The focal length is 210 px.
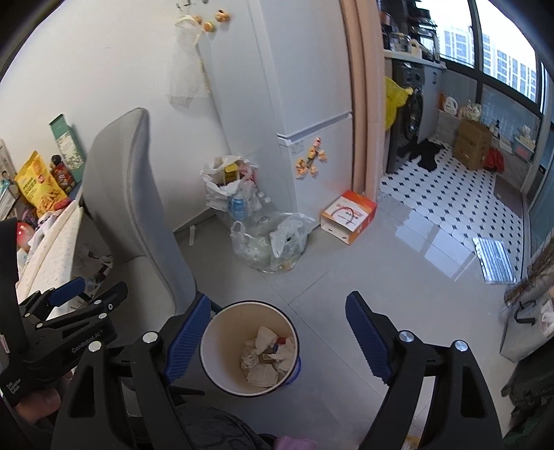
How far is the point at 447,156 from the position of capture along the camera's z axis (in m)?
1.514

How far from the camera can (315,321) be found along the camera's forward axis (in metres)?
0.855

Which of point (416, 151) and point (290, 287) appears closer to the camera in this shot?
point (290, 287)

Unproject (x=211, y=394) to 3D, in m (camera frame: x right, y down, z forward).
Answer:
(-0.279, 0.663, 0.690)

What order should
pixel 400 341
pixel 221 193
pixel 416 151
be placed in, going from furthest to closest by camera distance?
pixel 416 151 → pixel 221 193 → pixel 400 341

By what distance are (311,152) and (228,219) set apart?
1.868ft

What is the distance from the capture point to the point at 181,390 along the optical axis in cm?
61.1

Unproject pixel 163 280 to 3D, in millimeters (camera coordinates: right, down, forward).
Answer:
(-272, 103, 451)

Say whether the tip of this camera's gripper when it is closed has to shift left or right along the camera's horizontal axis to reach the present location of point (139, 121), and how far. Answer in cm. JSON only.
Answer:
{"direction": "left", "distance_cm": 28.2}

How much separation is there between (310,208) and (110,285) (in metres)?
0.961

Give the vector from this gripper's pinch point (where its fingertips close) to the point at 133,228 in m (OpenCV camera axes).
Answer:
(-0.282, -0.055, 0.219)

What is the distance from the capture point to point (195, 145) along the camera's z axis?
1057 mm

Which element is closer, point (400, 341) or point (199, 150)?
point (400, 341)

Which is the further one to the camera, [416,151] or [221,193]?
[416,151]

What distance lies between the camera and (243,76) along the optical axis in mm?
644

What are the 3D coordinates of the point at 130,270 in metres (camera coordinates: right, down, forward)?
(-0.531, 0.119, 0.631)

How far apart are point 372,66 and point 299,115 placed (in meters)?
0.429

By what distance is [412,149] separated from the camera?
1505mm

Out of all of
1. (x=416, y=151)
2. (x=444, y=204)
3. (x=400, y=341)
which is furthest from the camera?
(x=416, y=151)

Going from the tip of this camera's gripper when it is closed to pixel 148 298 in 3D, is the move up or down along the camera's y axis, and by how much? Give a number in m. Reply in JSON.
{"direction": "down", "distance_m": 0.149}

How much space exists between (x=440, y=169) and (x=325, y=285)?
153.1cm

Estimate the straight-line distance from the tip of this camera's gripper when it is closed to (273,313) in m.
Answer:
0.414

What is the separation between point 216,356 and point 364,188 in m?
1.160

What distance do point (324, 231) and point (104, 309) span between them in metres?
1.137

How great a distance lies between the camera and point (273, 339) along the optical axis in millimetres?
644

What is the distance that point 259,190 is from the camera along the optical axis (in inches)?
46.31

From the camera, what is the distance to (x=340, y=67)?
67.2cm
